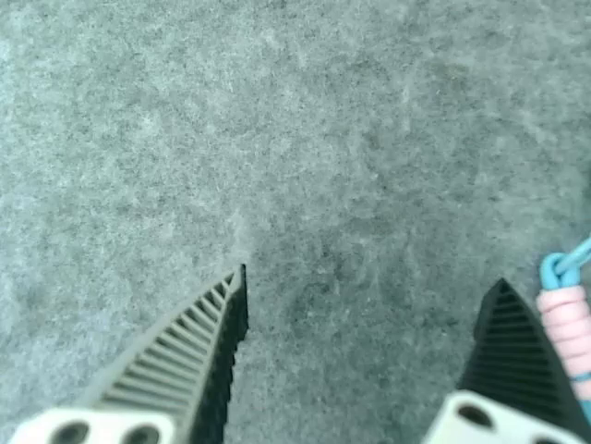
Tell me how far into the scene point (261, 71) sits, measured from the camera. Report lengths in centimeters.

16.1 centimeters.

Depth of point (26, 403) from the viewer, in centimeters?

14.9 centimeters.

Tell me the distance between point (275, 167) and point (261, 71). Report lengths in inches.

1.5 inches.

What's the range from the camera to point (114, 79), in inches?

6.6 inches.

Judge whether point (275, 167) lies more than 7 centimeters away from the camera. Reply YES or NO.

YES.

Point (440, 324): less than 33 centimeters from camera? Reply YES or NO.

YES.

